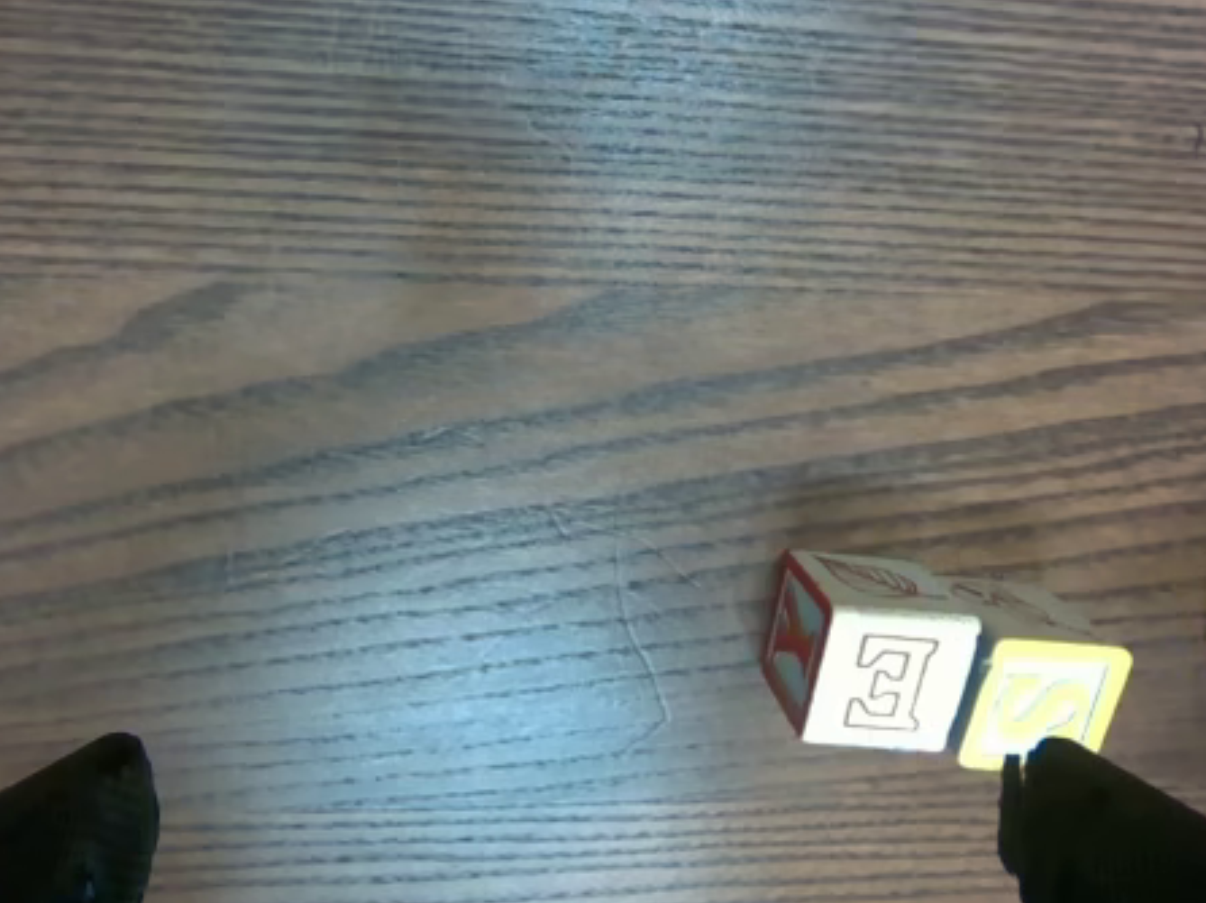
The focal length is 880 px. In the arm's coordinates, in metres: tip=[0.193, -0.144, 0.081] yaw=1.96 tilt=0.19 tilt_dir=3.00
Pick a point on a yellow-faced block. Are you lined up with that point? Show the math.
Yellow-faced block: at (1053, 679)
Going straight down, the gripper lands at: (526, 508)
Gap right in the image: about 0.103 m
Gap up in the image: about -0.028 m
Image right, in the arm's axes = (cos(yaw), sin(yaw)) = (cos(1.96), sin(1.96)) = (-0.379, 0.925)
Image up, in the arm's axes = (-sin(yaw), cos(yaw)) = (-0.925, -0.379)
Move = gap right * image right + gap up * image up = 0.103 * (-0.379, 0.925) + (-0.028) * (-0.925, -0.379) = (-0.013, 0.106) m
Goal = tip + move = (0.193, -0.144) + (-0.013, 0.106) = (0.180, -0.038) m
Distance to move = sqrt((-0.013)^2 + 0.106^2) = 0.107 m
Lined up (within 0.02 m)? 0.107 >= 0.02, so no
